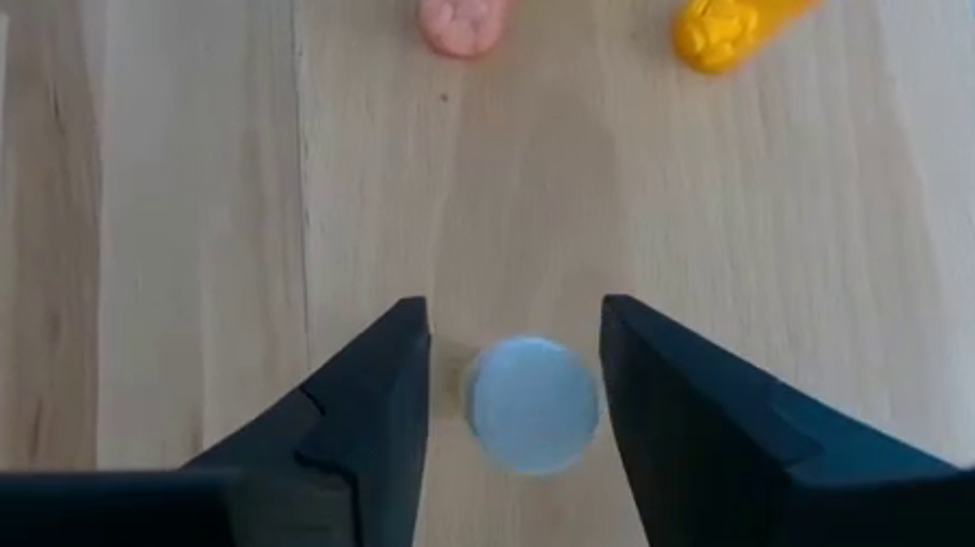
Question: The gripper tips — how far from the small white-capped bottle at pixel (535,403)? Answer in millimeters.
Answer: 13 millimeters

